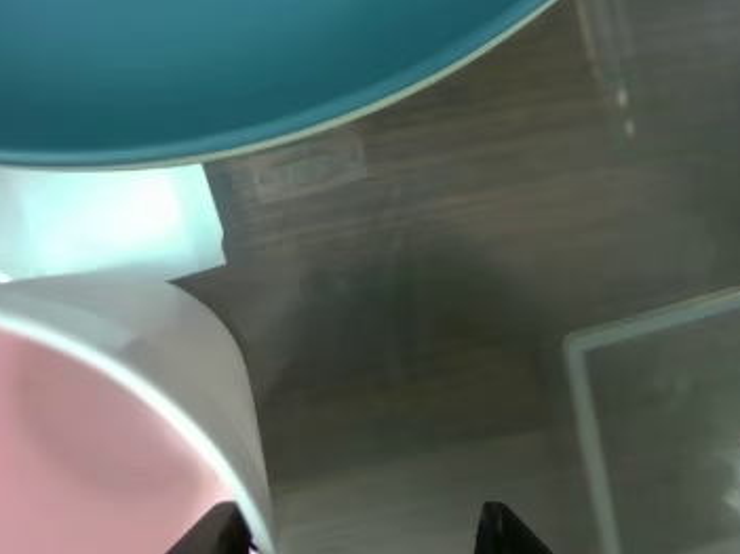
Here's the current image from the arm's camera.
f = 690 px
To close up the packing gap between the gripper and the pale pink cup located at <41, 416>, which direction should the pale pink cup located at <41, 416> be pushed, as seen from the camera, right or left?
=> right
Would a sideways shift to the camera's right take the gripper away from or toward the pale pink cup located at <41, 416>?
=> away from
